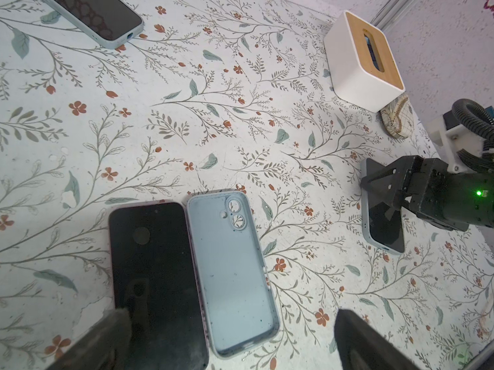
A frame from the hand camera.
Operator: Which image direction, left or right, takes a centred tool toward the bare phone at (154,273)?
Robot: Left.
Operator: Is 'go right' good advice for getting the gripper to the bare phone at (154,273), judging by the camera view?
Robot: No.
